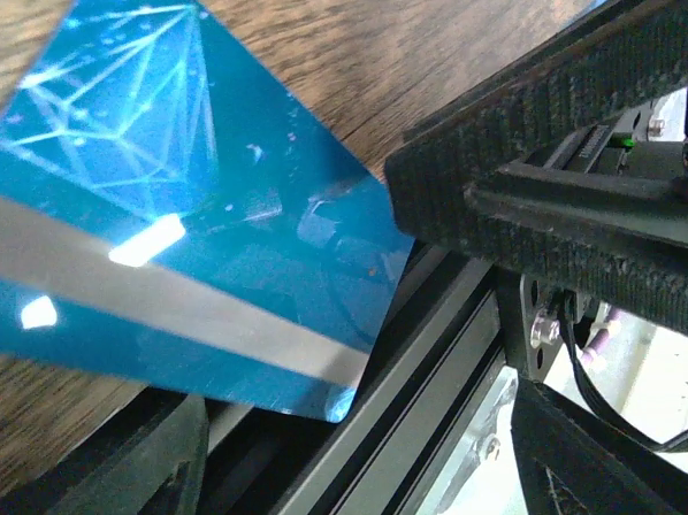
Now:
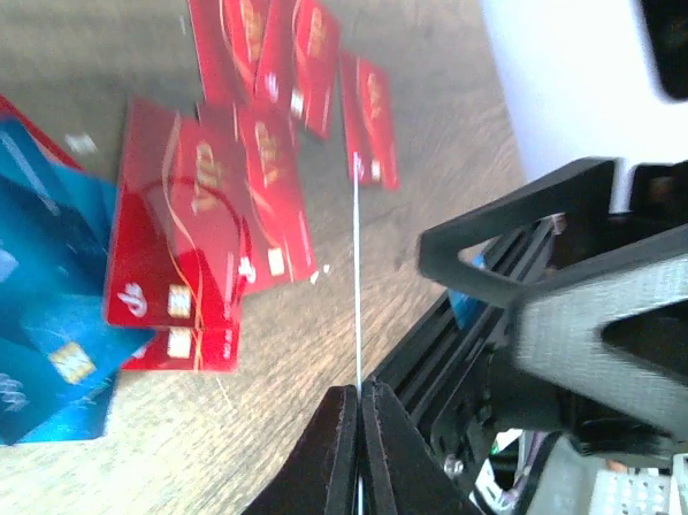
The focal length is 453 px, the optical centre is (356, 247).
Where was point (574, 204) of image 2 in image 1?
moved
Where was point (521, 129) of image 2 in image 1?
out of view
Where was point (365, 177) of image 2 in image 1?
out of view
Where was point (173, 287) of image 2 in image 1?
out of view
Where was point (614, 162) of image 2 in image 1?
moved
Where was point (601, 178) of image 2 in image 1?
moved
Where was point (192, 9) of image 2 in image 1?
out of view
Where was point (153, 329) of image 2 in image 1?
out of view
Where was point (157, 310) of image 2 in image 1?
out of view
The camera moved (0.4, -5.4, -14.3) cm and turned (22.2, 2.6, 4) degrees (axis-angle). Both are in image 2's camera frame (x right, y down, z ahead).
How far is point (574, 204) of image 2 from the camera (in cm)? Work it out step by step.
Same point in image 1: it moved, so can't triangulate
Depth by eye ≈ 15.5 cm
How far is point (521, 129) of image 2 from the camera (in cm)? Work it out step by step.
Same point in image 1: out of view, so can't triangulate
Depth by eye ≈ 57.4 cm
